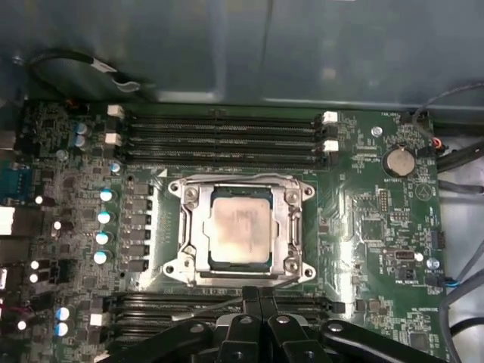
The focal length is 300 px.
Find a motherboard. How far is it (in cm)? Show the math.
Location: (174, 206)
Edges: (39, 232), (442, 232)
Apparent span = 442 - 39 = 403 px
True span ≈ 27.7 cm
Depth = focal length · true span / apparent span = 300 · 27.7 / 403 = 20.6 cm
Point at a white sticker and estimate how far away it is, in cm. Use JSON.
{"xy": [98, 64], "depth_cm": 17.7}
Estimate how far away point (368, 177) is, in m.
0.216
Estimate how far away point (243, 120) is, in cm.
21.6
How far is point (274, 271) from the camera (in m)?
0.197
